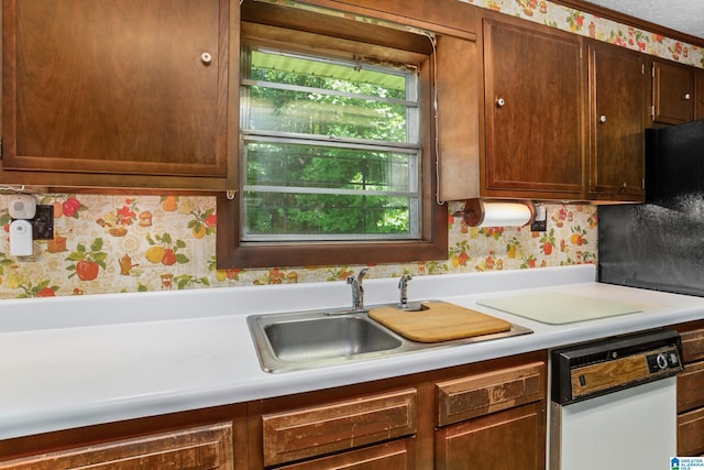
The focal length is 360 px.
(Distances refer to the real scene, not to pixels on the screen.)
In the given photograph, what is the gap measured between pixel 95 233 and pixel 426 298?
133cm

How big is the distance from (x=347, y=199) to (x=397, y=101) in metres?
0.56

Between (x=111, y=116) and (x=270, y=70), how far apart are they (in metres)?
0.82

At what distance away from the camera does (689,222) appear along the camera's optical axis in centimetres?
171

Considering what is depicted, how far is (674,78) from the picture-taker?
6.26ft

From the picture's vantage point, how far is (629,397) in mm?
1278

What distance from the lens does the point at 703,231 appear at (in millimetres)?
1657

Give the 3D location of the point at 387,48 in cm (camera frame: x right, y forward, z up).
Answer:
(17, 171, 87)

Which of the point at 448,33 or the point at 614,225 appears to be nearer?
the point at 448,33

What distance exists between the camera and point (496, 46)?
1.48 m

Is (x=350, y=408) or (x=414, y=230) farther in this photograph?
(x=414, y=230)

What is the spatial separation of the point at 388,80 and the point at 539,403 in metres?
1.54

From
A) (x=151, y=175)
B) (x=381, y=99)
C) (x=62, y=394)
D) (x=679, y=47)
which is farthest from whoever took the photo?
(x=679, y=47)

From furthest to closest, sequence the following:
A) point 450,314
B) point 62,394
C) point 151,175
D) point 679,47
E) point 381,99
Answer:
point 679,47
point 381,99
point 450,314
point 151,175
point 62,394

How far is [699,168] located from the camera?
66.1 inches

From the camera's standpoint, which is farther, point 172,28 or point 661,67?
point 661,67

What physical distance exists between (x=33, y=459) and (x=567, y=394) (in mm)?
1367

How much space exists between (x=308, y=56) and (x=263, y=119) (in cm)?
37

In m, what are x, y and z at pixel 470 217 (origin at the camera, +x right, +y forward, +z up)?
(0.54, 1.66, 0.08)

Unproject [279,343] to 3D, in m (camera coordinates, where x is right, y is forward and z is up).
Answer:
(-0.27, 1.34, -0.40)

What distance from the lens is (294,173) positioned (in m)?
1.64

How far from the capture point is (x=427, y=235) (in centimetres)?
177

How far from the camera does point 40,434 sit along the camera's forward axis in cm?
70
